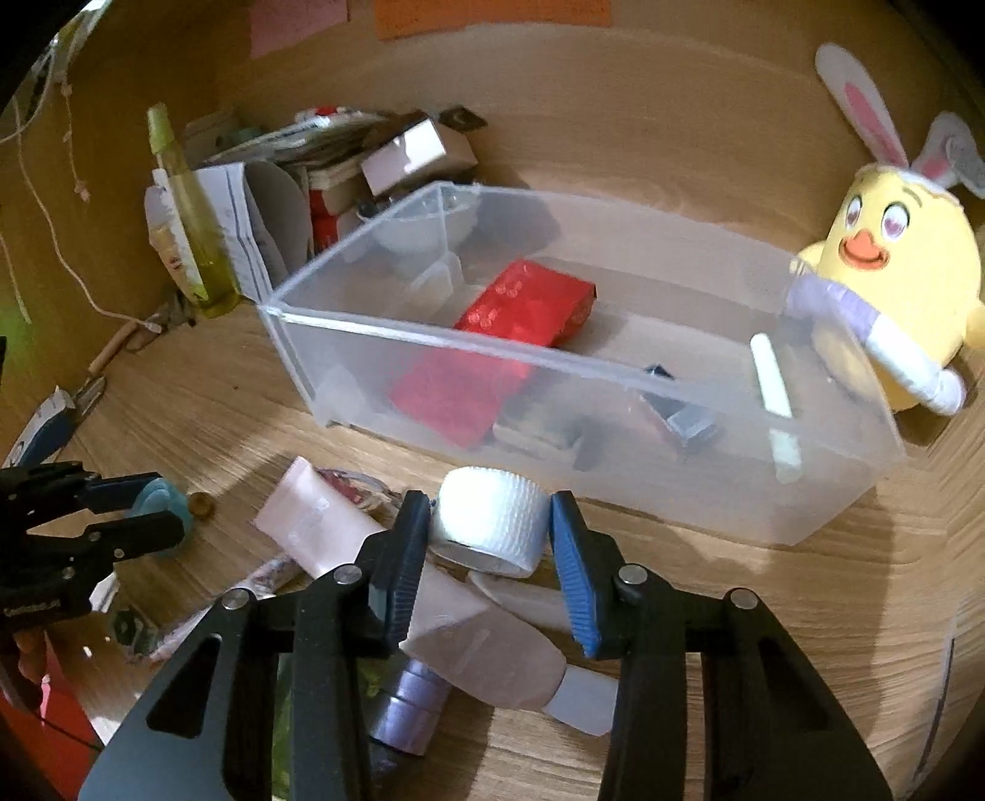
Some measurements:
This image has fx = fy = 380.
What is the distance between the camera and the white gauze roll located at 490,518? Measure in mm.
103 mm.
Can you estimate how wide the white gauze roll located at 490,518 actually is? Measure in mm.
roughly 35 mm
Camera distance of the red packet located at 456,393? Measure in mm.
The red packet located at 456,393 sits about 133 mm away.
